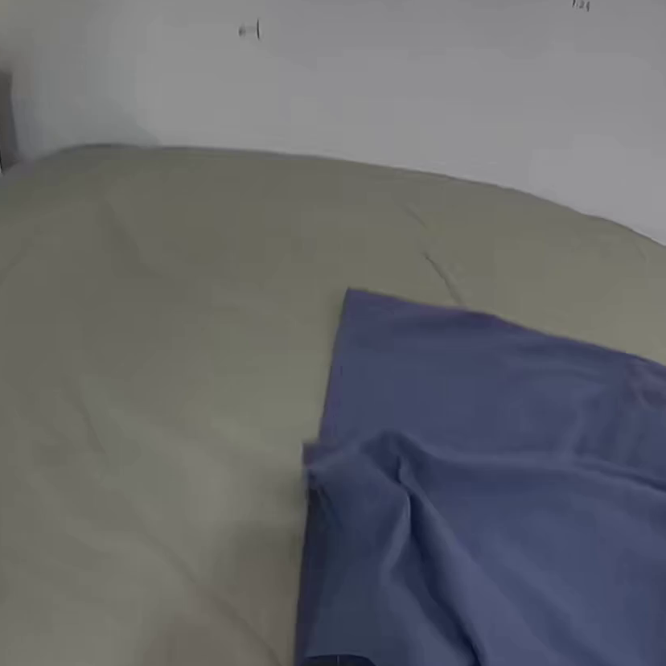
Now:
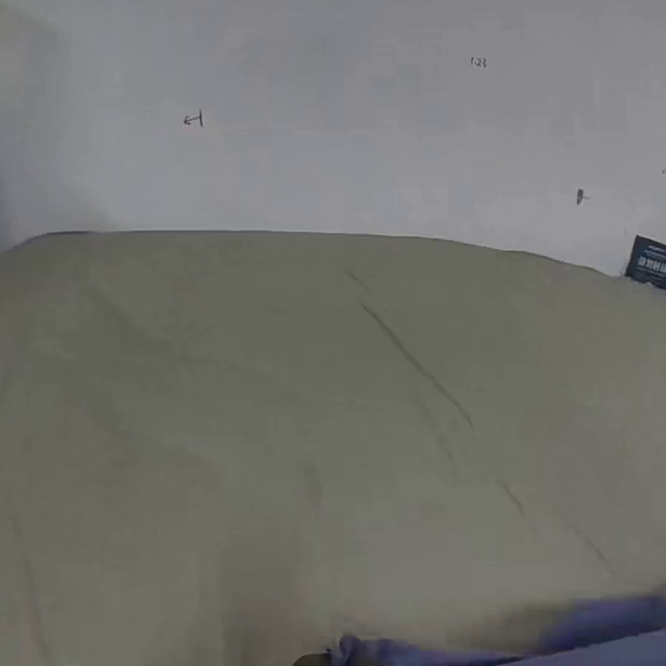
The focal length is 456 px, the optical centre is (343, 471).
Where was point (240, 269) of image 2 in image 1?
[279, 196]
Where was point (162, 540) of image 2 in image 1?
[97, 575]
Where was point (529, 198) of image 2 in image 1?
[620, 162]
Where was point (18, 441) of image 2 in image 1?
out of view
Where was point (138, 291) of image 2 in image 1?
[154, 213]
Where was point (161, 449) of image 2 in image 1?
[123, 431]
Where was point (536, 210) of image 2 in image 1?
[625, 177]
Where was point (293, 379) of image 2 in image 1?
[317, 344]
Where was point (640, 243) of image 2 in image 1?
out of view
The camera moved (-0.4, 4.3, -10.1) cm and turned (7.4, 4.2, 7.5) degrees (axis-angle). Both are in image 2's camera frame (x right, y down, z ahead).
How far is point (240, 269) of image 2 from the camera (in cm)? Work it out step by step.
Same point in image 1: (279, 196)
Lens distortion: too large to triangulate
Depth by eye ≈ 67.3 cm
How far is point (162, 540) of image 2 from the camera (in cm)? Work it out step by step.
Same point in image 1: (97, 575)
Lens distortion: too large to triangulate
Depth by eye ≈ 27.2 cm
